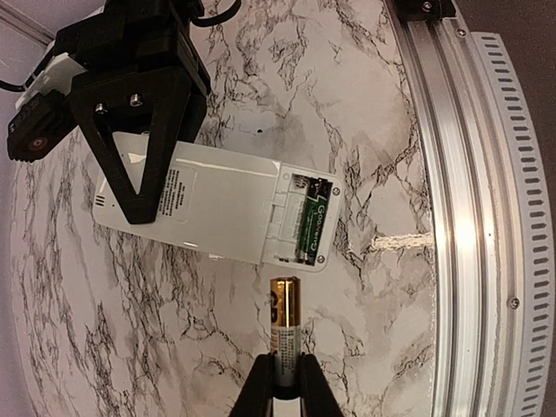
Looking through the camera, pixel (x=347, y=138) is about 26 cm away.
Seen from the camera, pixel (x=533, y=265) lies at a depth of 20 cm.
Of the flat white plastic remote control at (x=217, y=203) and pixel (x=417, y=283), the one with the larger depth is pixel (x=417, y=283).
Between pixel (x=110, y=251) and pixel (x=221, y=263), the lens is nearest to pixel (x=221, y=263).
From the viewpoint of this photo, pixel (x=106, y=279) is 32 cm away.
